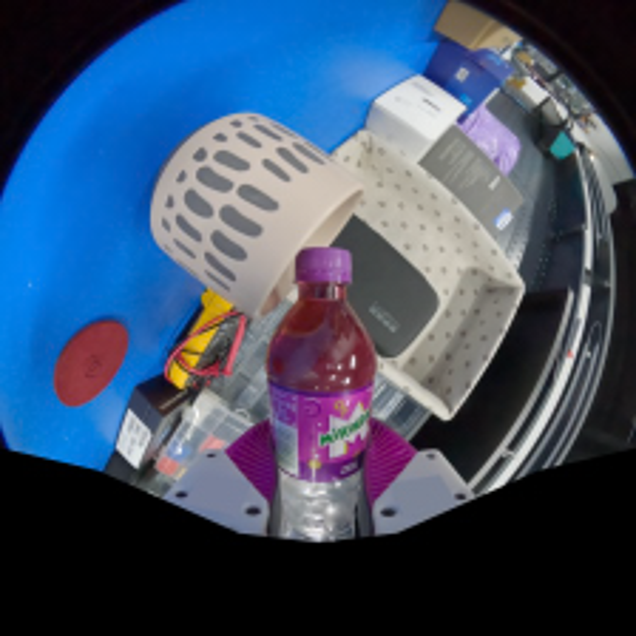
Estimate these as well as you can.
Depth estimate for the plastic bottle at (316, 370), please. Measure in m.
About 0.097 metres from the camera.
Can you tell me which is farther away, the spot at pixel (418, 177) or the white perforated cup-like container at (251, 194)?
It's the spot at pixel (418, 177).
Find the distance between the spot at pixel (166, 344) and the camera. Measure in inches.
I'd say 9.8 inches.
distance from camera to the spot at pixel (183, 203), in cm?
About 8.4 centimetres.
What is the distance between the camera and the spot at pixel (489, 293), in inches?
About 13.8 inches from the camera.
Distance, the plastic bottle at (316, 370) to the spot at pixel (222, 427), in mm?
It comes to 279 millimetres.
